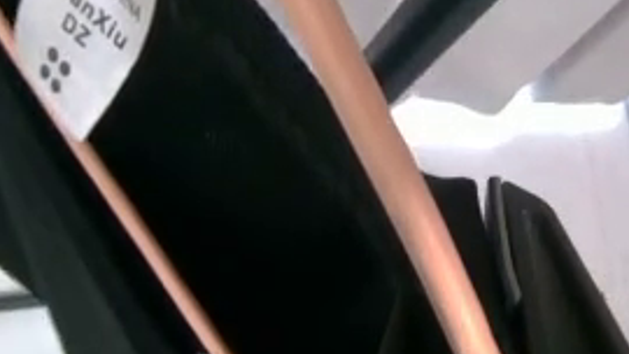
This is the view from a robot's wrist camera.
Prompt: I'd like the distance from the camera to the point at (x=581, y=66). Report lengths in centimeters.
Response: 120.1 cm

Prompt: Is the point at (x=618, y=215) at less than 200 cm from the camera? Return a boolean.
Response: True

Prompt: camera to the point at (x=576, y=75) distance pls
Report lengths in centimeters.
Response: 123.1 cm

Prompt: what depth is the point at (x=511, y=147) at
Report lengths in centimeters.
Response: 128.3 cm

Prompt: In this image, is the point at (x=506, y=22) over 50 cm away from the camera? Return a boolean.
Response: True

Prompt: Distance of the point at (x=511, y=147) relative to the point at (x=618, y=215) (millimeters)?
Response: 252 mm

